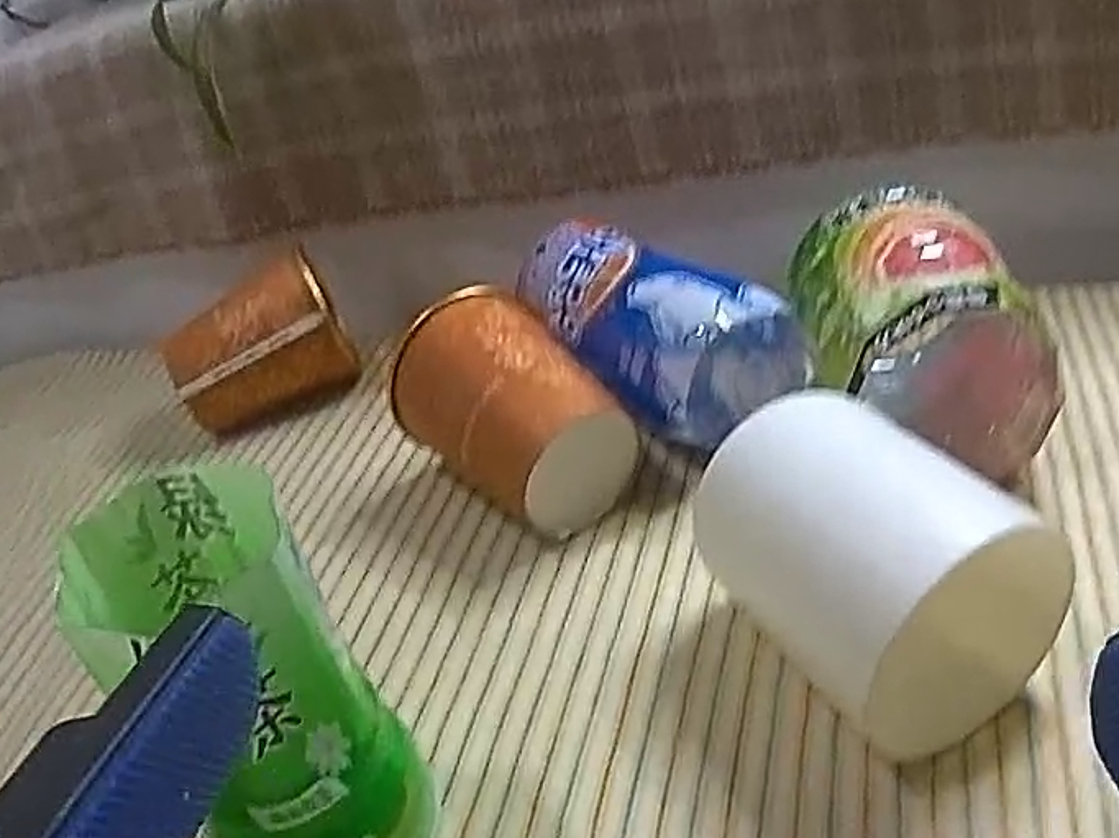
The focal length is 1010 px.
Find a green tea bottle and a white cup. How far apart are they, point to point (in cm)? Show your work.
Green tea bottle: at (325, 819), depth ~ 21.2 cm
White cup: at (918, 589), depth ~ 22.2 cm
Gap across the image ~ 15.2 cm
Depth gap = 22.2 - 21.2 = 1.0 cm
Total distance = sqrt(gap across the image**2 + depth gap**2) = sqrt(15.2**2 + 1.0**2) = 15.2 cm
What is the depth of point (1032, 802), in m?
0.232
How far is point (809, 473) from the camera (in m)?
0.267
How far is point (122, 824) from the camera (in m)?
0.073
